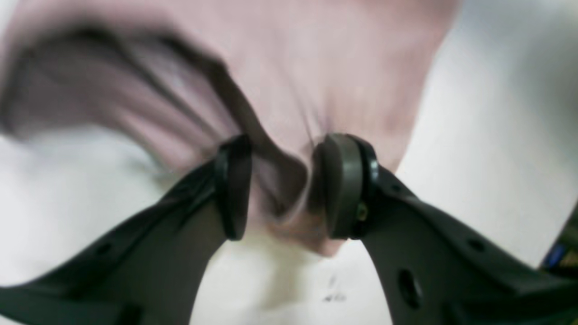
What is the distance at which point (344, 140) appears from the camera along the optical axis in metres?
0.097

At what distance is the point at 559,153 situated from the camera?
0.157m

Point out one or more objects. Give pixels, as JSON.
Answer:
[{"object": "shirt", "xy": [315, 68]}]

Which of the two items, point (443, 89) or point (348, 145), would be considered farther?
point (443, 89)

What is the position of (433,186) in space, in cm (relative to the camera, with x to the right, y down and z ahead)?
(9.3, 1.4, 16.3)

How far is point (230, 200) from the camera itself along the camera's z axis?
3.58 inches

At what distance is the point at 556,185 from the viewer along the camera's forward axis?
0.520 feet

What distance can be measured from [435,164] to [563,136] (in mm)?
85

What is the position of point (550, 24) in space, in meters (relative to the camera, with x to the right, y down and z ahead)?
(0.165, -0.091, 0.154)

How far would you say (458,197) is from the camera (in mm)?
162

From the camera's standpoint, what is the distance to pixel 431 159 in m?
0.162

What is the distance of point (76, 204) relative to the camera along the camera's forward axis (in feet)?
0.500

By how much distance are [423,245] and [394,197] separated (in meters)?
0.017

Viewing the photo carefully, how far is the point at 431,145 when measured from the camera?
6.35 inches

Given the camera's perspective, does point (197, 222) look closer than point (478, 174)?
Yes

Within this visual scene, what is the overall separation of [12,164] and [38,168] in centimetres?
1.7

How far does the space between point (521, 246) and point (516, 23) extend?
0.147 metres
